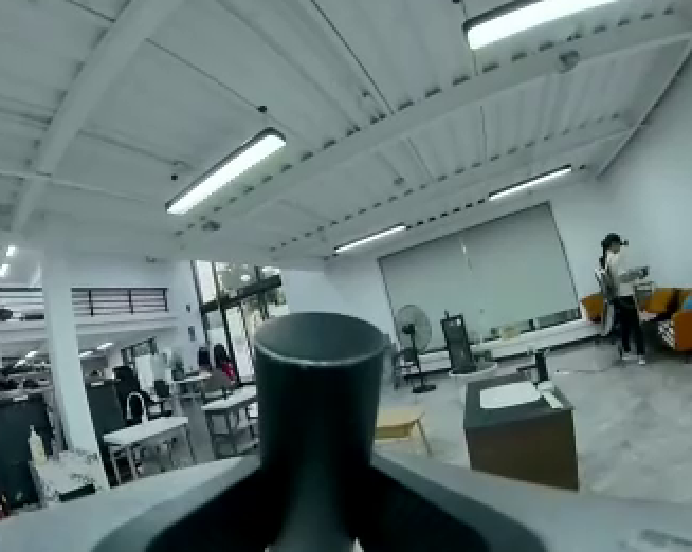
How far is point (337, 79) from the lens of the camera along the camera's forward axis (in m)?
2.031

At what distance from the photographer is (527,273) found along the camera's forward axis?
525.8cm

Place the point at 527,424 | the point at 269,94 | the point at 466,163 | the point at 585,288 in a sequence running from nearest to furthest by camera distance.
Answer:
1. the point at 527,424
2. the point at 269,94
3. the point at 466,163
4. the point at 585,288

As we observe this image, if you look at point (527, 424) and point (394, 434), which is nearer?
point (527, 424)

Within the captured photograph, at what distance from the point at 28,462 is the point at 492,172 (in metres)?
5.780

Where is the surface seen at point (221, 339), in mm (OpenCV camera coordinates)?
(-2381, 1211, 5721)

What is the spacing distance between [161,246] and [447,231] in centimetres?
459.6

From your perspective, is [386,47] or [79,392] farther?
[79,392]

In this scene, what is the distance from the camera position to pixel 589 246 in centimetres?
490.7

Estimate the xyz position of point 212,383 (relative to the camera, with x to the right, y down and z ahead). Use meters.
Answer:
(-1.979, 1.620, 4.337)

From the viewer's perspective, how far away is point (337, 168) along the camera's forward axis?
282.8 centimetres

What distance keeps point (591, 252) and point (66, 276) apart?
7.258m

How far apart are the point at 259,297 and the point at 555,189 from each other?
5.583m

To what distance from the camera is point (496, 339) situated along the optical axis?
541.4cm

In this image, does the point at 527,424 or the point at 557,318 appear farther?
the point at 557,318

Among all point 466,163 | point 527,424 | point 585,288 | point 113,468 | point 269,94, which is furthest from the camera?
point 585,288

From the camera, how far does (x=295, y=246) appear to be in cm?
521.9

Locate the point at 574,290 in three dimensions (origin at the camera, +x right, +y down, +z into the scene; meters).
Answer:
(3.889, 0.190, 4.971)

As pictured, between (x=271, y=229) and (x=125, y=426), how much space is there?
321.1cm

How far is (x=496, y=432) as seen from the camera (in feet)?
4.161

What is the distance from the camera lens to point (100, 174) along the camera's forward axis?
6.868 ft

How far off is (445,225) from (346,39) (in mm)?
4358

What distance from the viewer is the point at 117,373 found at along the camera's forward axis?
3.138m
